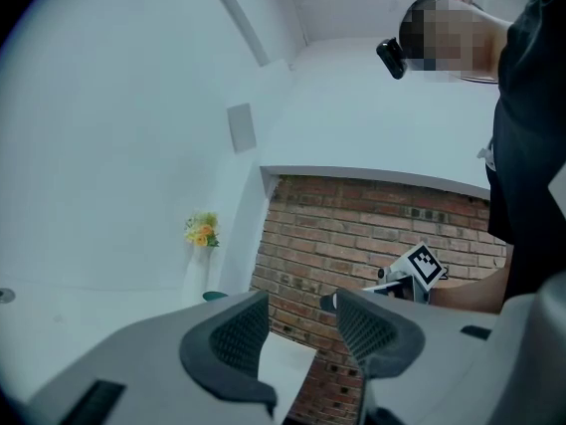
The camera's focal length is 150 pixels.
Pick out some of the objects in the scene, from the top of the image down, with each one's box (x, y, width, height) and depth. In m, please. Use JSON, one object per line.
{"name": "yellow flower bouquet", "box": [185, 212, 34, 35], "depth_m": 0.413}
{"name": "white vase", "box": [181, 246, 33, 62], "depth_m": 0.444}

